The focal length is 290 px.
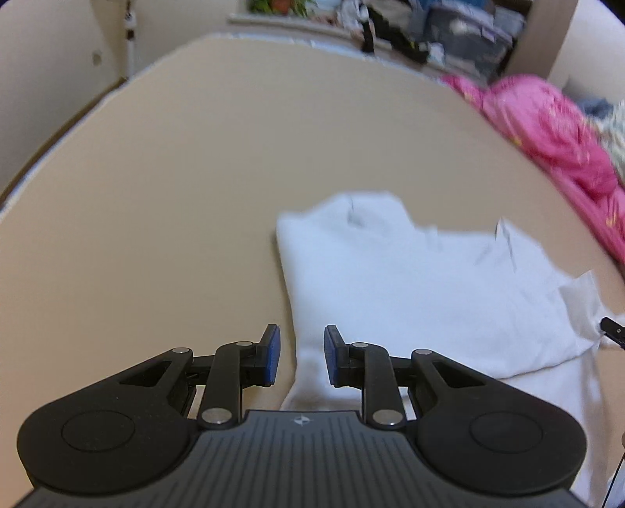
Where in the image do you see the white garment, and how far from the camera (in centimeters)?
(410,281), 26.7 centimeters

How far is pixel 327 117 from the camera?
0.473m

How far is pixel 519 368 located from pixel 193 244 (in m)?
0.349

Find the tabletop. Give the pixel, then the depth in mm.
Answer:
(156, 195), 268 mm

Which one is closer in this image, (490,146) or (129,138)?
(129,138)

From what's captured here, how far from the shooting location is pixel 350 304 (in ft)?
0.776

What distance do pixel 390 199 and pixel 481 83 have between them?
2.034 meters

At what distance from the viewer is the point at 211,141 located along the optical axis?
346 millimetres

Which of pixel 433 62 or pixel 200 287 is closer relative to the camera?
pixel 200 287

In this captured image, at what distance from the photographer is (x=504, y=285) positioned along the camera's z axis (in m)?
0.297

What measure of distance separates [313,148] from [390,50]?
159.6cm

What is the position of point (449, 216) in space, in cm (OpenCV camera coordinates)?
(19.9, -6.5, 37.9)

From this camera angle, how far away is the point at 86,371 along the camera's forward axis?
15.1cm

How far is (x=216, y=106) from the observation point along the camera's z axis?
0.414m

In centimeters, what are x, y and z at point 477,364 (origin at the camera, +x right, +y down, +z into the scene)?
(15.6, 9.6, 22.6)

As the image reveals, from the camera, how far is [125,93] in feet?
1.314

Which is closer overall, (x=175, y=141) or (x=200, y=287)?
(x=200, y=287)

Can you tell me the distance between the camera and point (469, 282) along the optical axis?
283mm

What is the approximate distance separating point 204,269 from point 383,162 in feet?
1.040
